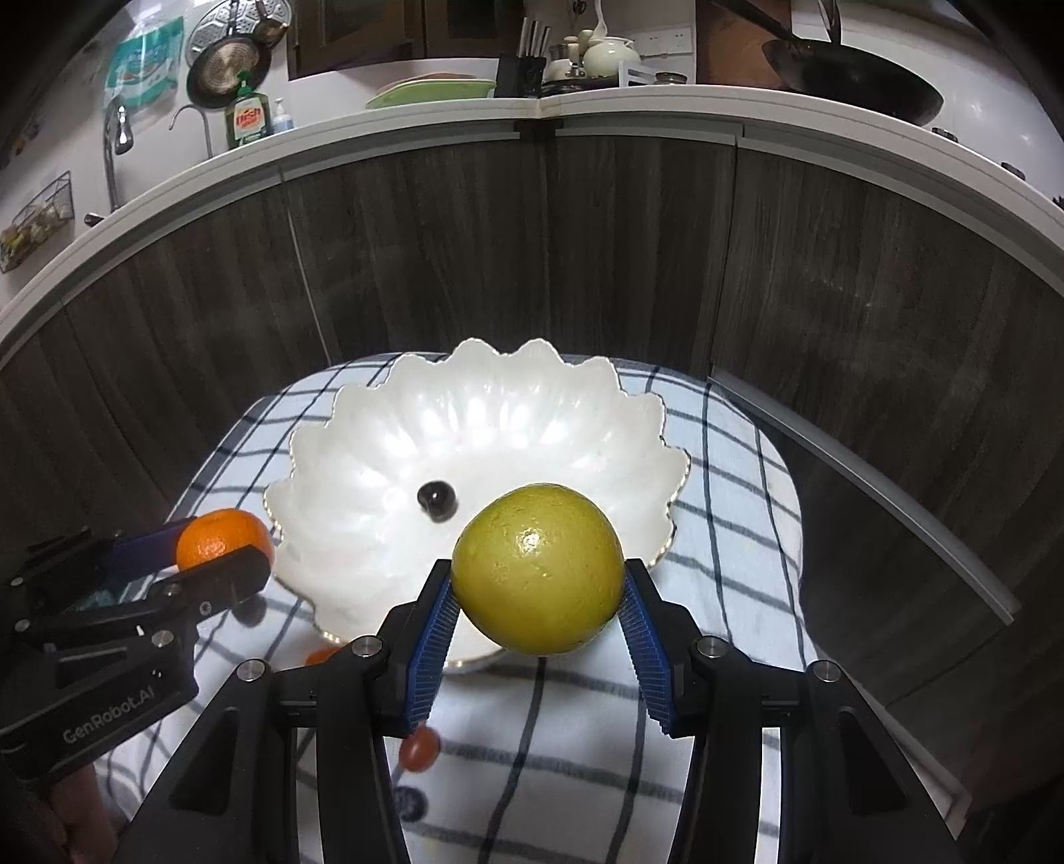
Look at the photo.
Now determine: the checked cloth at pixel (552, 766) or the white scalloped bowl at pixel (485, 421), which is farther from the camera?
white scalloped bowl

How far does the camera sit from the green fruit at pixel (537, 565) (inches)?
3.6

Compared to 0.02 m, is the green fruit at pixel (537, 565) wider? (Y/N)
Y

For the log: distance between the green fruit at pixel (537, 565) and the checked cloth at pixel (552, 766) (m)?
0.158

